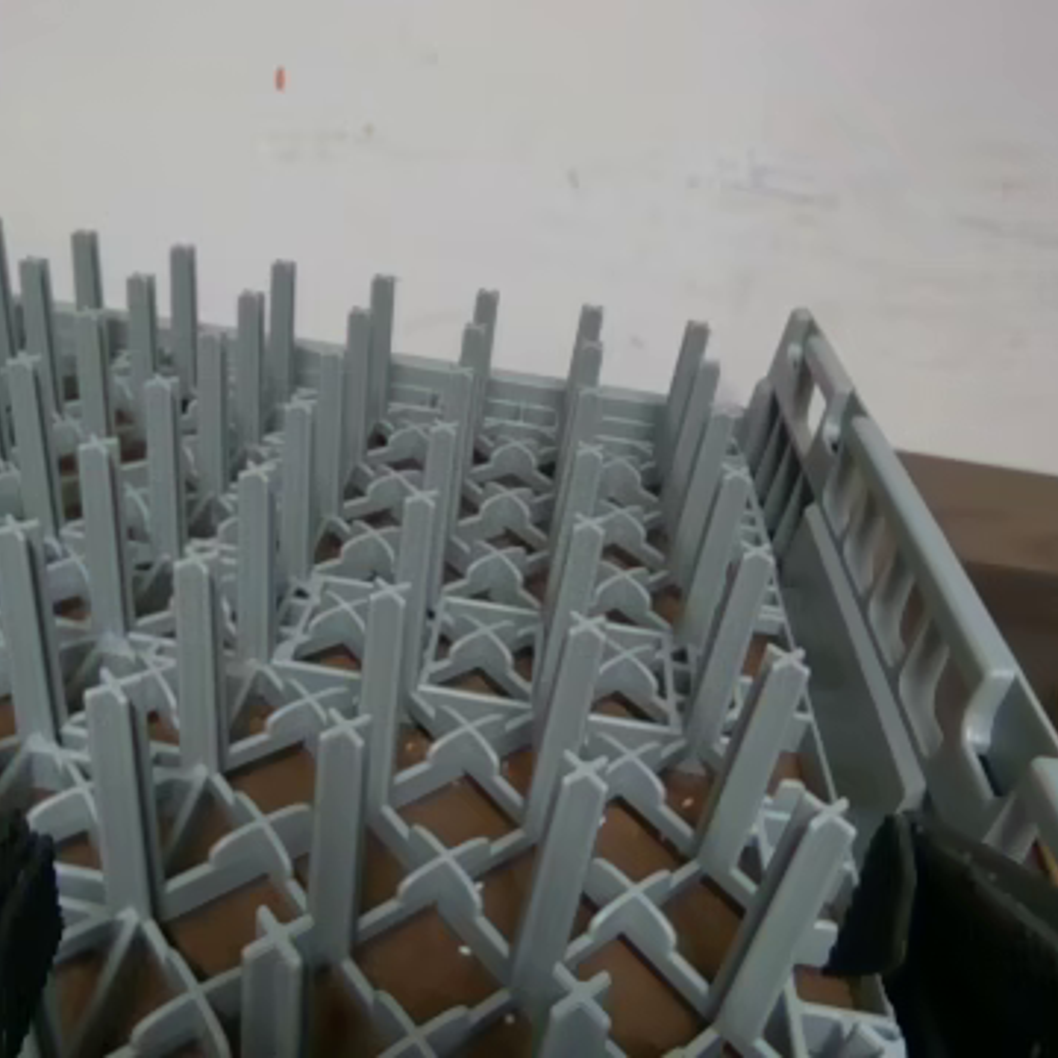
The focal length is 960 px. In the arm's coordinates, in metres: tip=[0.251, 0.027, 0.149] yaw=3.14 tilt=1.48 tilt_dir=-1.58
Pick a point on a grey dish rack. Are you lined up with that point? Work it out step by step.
Grey dish rack: pixel (166, 504)
Spot straight below the gripper: below the picture
Gap right in the picture ≈ -0.097 m
Gap up in the picture ≈ 0.266 m
Picture right, in the arm's axes = (cos(yaw), sin(yaw)) = (cos(3.14), sin(3.14)) = (-1.000, 0.002)
Picture up, in the arm's axes = (-sin(yaw), cos(yaw)) = (-0.002, -1.000)
Move = gap right × picture right + gap up × picture up = -0.097 × (-1.000, 0.002) + 0.266 × (-0.002, -1.000) = (0.096, -0.266) m
New position = tip + move = (0.251, 0.027) + (0.096, -0.266) = (0.347, -0.239) m
Distance to move = √(0.096² + (-0.266)²) = 0.283 m
Lined up (within 0.02 m)? 0.283 ≥ 0.02, so no
